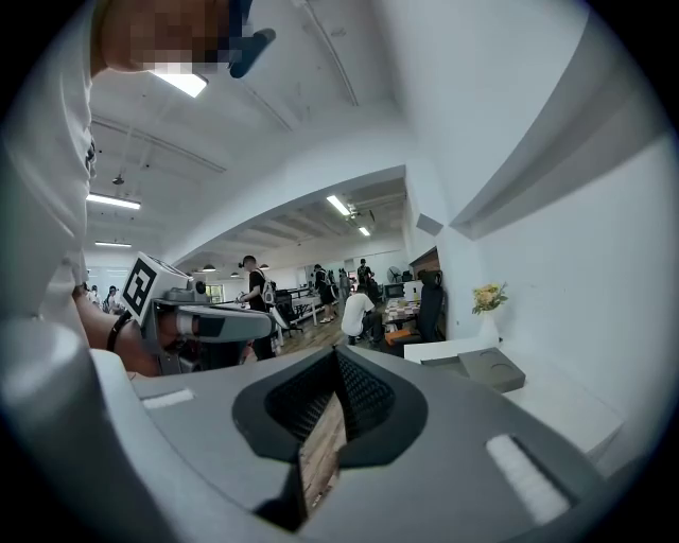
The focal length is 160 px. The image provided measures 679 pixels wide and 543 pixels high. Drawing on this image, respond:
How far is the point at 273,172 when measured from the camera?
5.935 ft

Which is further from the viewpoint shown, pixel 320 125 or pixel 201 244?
pixel 201 244

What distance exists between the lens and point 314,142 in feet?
5.194

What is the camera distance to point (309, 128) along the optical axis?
1.610m

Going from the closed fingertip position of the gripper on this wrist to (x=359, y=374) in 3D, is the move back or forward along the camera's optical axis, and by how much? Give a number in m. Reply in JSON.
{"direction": "back", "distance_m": 0.030}

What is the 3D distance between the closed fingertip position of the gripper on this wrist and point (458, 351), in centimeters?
87.5

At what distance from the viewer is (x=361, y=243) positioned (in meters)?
4.918

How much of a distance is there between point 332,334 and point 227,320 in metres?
3.494

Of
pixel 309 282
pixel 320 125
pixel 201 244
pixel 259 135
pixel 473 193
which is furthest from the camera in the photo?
pixel 309 282

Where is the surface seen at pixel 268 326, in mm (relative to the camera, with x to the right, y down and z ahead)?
(-75, 59, 158)

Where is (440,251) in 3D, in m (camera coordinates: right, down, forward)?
(0.916, -0.172, 1.297)

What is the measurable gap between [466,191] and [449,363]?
827mm

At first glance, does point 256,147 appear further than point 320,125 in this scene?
Yes

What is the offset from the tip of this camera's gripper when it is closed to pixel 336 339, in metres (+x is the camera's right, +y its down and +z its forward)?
(-0.044, 1.318, 2.914)

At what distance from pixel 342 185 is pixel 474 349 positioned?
5.603 feet

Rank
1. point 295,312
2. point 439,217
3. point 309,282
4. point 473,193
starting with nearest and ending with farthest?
point 473,193, point 439,217, point 295,312, point 309,282

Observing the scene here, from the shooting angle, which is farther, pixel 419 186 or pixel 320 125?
pixel 320 125

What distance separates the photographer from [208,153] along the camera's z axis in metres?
1.801

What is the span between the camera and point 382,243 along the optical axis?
186.38 inches

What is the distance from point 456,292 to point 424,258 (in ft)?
6.700

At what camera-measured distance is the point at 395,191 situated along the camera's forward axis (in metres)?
3.210

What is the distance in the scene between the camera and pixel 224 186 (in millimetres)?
2233

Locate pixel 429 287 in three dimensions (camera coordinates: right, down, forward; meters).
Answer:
(0.917, 0.175, 1.504)

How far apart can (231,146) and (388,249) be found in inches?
176.14

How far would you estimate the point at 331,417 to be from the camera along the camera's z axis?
1.122 m

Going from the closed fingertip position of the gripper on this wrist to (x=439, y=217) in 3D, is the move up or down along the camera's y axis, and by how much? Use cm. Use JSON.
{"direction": "up", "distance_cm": 45.6}

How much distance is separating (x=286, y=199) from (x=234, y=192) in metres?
1.181
